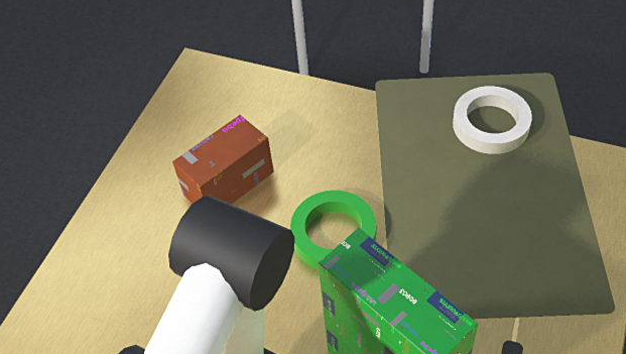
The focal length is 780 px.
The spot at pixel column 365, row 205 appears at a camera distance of 1048 mm.
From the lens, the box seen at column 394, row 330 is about 737 mm away.
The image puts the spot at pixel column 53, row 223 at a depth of 2192 mm.
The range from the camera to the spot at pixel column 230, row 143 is 1058 mm.
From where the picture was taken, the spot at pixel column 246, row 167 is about 1067 mm away.
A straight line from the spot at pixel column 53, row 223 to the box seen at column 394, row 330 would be 1661 mm long.
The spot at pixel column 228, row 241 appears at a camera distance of 647 mm.
